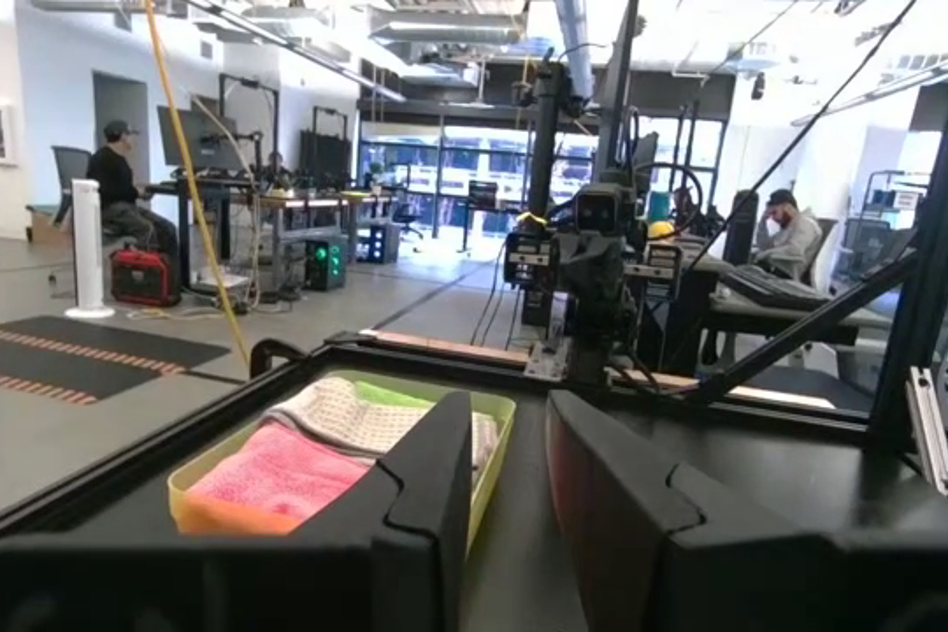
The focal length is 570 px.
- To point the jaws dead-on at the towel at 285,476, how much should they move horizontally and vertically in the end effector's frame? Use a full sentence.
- The in-plane displacement from the gripper axis to the towel at 285,476 amounts to 4.9 inches left and 6.5 inches down.
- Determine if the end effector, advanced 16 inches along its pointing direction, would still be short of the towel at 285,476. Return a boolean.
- False
